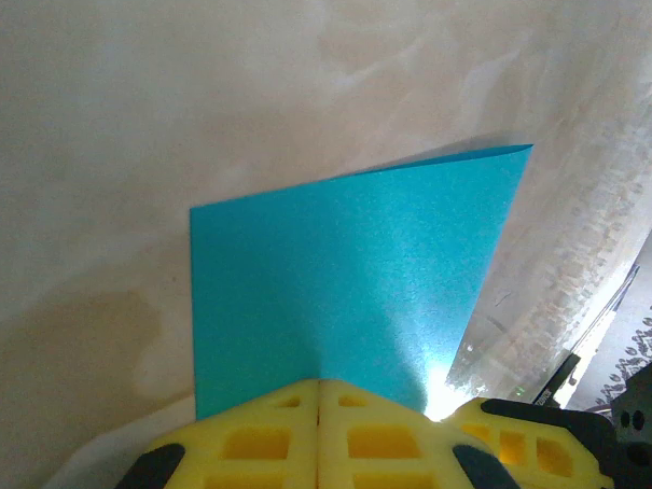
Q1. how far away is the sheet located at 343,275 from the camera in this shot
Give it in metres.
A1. 0.081

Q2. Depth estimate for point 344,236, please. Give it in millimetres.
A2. 76

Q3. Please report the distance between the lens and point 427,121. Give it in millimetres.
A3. 81

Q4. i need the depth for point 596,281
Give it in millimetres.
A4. 355

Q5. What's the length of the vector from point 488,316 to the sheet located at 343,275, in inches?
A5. 4.4

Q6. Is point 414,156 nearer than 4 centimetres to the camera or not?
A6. nope

